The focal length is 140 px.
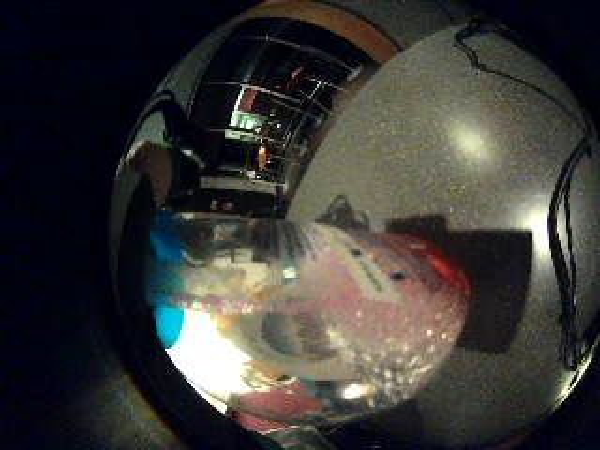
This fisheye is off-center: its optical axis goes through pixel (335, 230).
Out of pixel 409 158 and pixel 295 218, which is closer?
pixel 409 158

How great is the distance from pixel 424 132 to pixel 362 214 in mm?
106

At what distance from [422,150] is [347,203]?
10.5 cm

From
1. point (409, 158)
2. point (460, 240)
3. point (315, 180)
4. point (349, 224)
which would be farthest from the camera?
point (315, 180)

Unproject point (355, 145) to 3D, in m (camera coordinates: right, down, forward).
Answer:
(0.026, -0.113, 0.170)

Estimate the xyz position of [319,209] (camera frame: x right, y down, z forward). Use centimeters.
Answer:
(-2.7, -3.5, 23.4)

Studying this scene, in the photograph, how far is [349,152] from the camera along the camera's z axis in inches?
7.05

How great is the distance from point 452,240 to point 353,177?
0.132 m

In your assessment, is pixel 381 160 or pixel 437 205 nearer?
pixel 437 205

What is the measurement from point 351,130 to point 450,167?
15.1 cm

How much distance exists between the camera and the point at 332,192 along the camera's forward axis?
8.11 inches

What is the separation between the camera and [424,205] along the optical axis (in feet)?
0.336

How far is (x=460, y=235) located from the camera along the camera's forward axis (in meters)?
0.079

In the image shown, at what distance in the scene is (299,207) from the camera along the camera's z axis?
1.009 feet

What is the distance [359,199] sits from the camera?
0.534 feet

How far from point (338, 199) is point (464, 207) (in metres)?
0.149

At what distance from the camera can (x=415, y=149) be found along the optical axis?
0.349ft

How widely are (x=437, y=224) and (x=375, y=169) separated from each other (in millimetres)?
86

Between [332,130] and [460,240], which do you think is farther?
[332,130]

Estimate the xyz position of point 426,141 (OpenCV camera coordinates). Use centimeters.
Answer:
(8.0, -7.8, 9.7)

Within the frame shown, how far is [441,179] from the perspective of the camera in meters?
0.090

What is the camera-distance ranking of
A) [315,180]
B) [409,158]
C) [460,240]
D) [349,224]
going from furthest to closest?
[315,180] > [349,224] > [409,158] > [460,240]

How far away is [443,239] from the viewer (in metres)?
0.089
